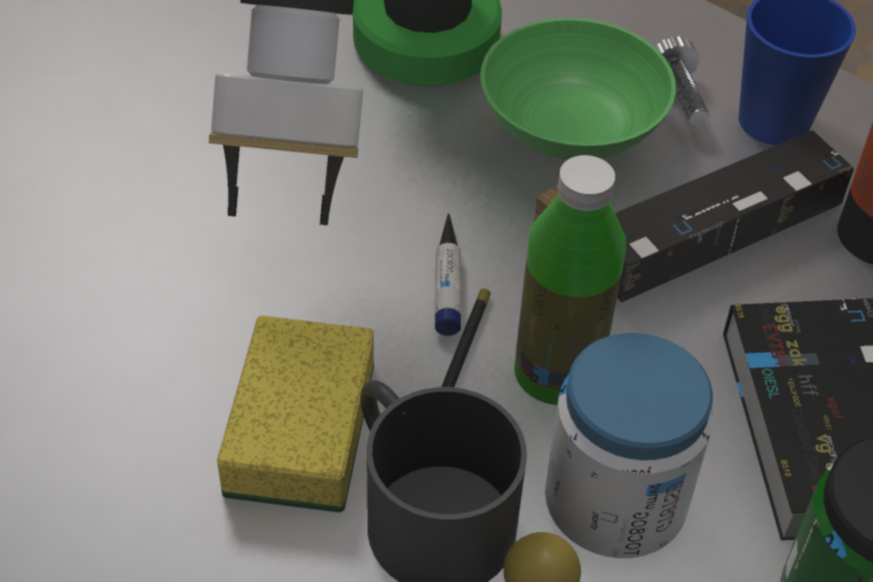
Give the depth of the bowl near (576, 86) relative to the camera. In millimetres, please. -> 1087
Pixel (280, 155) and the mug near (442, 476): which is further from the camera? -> pixel (280, 155)
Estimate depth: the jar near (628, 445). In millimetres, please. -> 742
